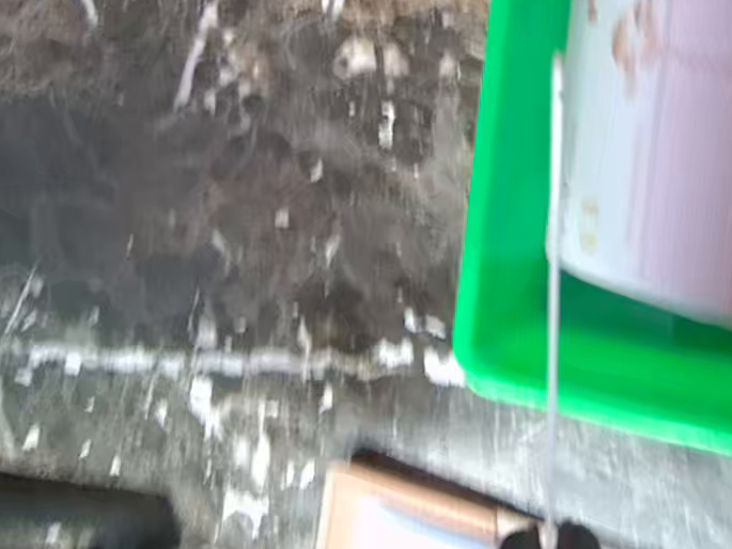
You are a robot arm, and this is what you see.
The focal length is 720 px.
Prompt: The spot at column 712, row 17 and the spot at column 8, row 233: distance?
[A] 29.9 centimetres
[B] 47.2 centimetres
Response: [A]

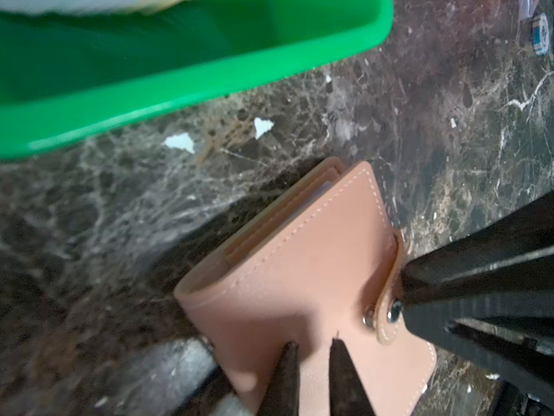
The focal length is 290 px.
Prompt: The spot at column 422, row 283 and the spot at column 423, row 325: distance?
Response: 1.5 centimetres

